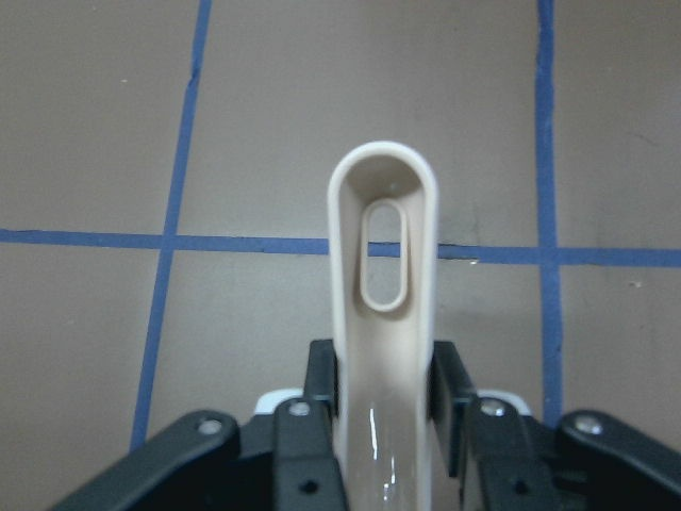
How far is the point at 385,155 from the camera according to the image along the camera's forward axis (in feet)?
0.472

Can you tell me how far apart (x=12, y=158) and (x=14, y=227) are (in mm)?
62

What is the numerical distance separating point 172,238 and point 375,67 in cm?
17.7

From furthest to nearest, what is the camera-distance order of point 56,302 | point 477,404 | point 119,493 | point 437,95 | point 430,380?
1. point 56,302
2. point 437,95
3. point 430,380
4. point 477,404
5. point 119,493

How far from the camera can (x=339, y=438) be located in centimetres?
14.5

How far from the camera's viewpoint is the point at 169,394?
0.301 m

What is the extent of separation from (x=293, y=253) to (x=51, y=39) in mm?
298

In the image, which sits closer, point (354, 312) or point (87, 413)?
point (354, 312)

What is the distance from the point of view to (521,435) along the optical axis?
95 mm

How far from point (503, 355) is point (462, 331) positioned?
0.080 ft

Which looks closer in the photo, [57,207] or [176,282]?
[176,282]

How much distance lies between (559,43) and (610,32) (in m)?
0.029

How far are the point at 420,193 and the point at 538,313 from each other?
0.466 ft

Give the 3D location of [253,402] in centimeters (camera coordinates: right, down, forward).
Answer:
(-5.3, 8.7, 28.7)

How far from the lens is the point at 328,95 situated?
1.083 ft

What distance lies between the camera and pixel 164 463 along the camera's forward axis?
88mm

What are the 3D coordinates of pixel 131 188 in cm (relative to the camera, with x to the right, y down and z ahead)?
(-15.2, -4.6, 34.9)

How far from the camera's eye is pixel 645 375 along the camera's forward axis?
244 millimetres

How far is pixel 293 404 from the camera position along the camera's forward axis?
0.109 m

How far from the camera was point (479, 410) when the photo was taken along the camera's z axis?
10.5 cm

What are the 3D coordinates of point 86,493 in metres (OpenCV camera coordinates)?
(-0.043, 0.039, 0.081)

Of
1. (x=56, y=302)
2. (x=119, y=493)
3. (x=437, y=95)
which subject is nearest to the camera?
(x=119, y=493)

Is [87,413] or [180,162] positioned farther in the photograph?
[180,162]
